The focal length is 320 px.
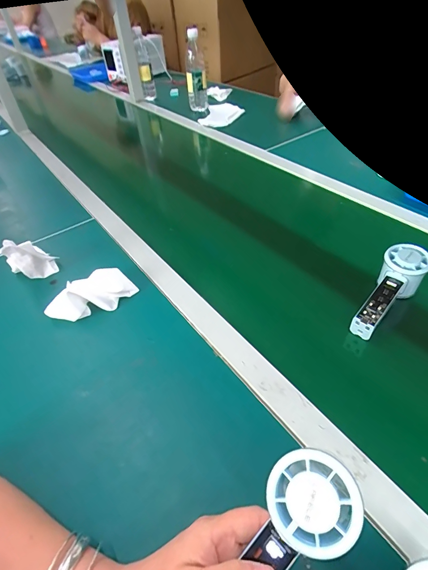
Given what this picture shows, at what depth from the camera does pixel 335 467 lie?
0.208 meters

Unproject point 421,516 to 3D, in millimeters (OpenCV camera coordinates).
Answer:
(177, 197, 275)

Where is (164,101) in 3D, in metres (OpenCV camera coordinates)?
(-0.207, -0.763, 1.339)

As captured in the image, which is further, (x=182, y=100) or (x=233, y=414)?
(x=182, y=100)

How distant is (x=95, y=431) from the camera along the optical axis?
355 mm

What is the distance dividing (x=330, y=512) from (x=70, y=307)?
15.67 inches

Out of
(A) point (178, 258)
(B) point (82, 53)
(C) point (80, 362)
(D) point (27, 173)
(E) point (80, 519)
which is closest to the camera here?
(E) point (80, 519)

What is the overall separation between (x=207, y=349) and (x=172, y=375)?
0.180 feet

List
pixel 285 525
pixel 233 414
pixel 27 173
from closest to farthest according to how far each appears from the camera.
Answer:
pixel 285 525 < pixel 233 414 < pixel 27 173

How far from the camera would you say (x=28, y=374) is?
1.365 ft

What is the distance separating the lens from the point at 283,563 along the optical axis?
0.210 metres

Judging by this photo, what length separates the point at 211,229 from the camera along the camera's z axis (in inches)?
70.63

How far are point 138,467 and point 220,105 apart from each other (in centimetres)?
122.3

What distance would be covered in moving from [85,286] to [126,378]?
16.2 cm

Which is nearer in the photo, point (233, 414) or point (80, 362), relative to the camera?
point (233, 414)

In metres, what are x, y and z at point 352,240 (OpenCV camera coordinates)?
(0.701, -0.224, 1.638)

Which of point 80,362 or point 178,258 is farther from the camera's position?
point 178,258

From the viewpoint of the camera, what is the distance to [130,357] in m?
0.419

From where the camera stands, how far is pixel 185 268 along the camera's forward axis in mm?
1924

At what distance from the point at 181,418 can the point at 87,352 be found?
0.528ft

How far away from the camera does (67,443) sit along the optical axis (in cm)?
34.7

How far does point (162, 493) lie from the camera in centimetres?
30.6

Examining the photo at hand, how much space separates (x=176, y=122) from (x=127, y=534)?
1.477m
